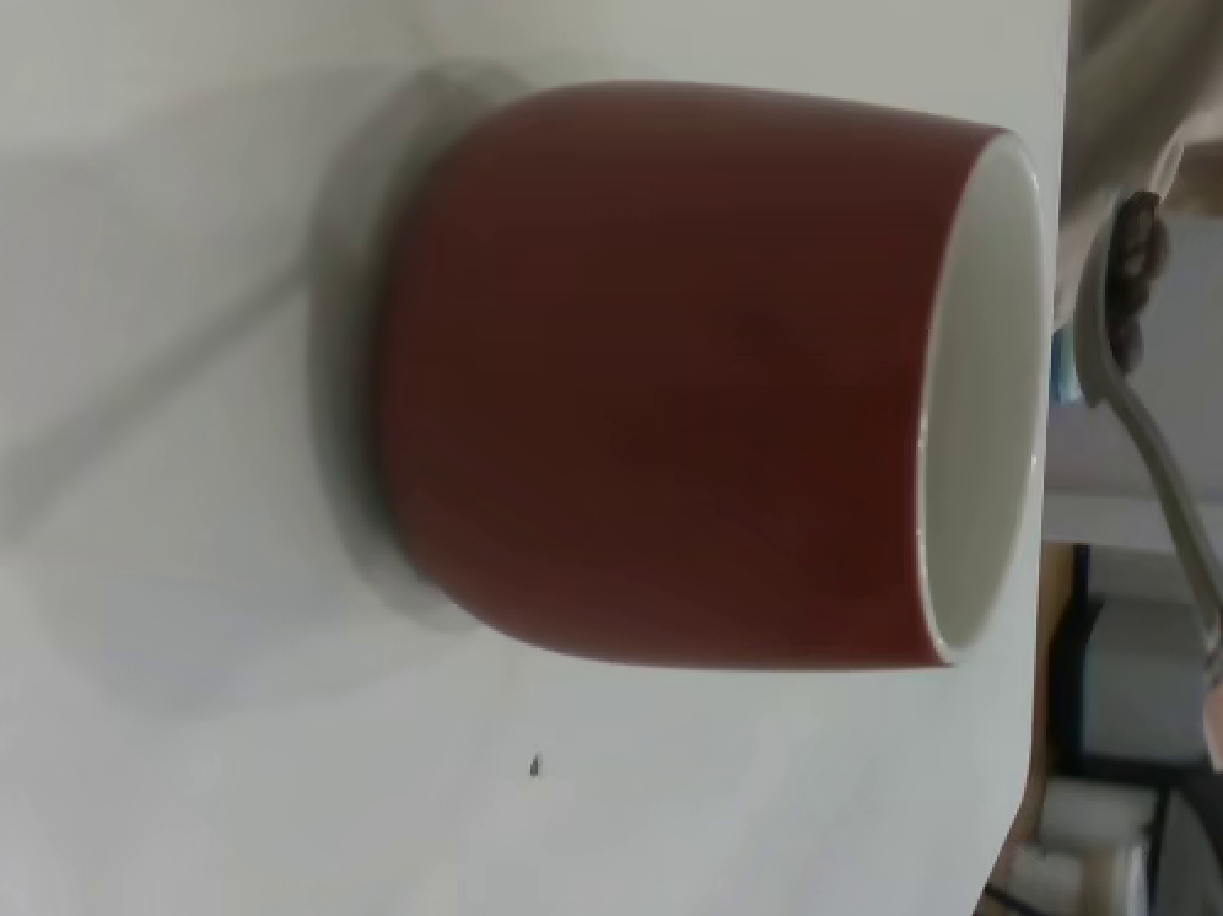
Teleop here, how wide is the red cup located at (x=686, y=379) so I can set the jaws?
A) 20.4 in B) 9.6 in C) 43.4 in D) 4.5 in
D
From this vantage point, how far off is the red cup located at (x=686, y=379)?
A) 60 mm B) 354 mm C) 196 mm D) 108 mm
C
